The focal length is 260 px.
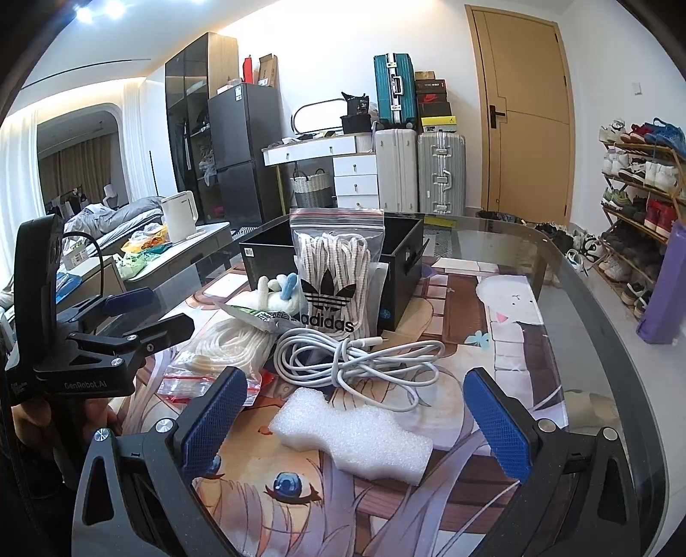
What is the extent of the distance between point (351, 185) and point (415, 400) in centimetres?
199.7

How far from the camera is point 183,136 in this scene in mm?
2043

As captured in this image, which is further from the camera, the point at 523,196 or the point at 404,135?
the point at 523,196

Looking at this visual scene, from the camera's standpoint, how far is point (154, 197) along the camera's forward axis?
1.635 metres

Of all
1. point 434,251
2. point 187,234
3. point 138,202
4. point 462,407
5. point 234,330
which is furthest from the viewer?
point 138,202

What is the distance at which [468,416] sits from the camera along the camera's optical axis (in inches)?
6.04

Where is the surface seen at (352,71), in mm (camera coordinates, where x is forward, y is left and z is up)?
(1701, 29, 1998)

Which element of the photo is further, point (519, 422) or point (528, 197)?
point (528, 197)

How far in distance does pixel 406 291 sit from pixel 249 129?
7.700ft

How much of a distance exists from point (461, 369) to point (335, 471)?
0.401 feet

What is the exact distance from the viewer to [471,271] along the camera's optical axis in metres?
0.332

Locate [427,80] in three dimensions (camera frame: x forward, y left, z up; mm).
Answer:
(1446, -546, 1646)

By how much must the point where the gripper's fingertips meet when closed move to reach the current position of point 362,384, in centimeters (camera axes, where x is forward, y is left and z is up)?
(5.9, -0.4, -2.9)

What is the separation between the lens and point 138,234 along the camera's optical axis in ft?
3.253

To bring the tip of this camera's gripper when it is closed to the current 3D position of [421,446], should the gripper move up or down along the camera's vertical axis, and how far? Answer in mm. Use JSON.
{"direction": "down", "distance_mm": 42}

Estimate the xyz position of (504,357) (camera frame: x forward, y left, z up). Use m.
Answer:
(0.195, -0.126, -0.052)

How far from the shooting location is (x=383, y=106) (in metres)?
1.547

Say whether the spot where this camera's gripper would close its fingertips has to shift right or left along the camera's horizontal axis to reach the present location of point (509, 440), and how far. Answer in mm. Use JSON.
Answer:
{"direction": "right", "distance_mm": 47}

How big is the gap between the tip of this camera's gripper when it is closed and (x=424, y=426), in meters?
0.069

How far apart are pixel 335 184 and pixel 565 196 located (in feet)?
7.002

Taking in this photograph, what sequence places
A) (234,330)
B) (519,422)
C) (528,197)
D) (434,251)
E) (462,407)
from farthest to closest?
(528,197) > (434,251) > (234,330) > (462,407) > (519,422)

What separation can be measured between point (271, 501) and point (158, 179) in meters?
3.687

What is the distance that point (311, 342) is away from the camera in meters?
0.193

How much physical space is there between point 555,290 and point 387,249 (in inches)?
9.38

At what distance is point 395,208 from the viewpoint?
191.6cm

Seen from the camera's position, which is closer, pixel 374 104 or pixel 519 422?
pixel 519 422

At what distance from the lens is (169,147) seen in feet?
6.956
